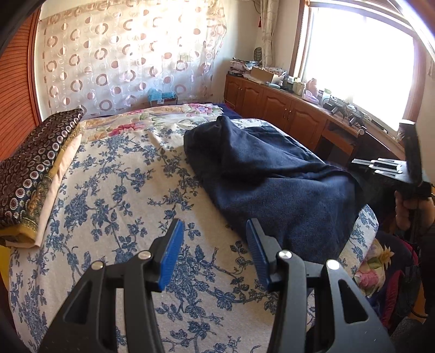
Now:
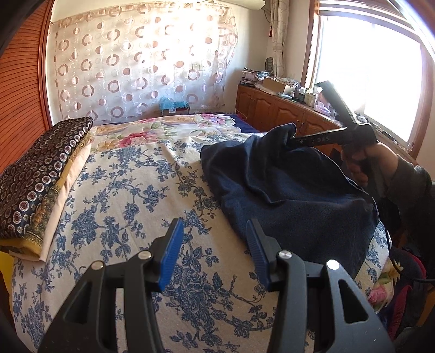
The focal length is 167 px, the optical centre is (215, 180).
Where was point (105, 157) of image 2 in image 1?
[95, 146]
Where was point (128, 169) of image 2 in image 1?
[116, 155]
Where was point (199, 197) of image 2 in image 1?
[182, 177]
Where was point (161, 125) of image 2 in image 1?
[149, 115]
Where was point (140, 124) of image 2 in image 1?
[129, 116]
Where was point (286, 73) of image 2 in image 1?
[274, 63]
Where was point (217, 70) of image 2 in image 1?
[205, 60]
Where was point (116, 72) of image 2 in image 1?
[104, 66]
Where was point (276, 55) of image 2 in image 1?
[265, 45]
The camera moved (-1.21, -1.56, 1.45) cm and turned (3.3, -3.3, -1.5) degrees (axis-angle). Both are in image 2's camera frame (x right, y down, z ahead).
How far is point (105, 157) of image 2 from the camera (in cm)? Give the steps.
Match in image 1: (95, 146)
Lens distortion: too large to triangulate
Depth ≈ 30.3 cm
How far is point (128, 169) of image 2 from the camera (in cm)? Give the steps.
Match in image 1: (116, 155)
Lens distortion: too large to triangulate
Depth ≈ 28.0 cm
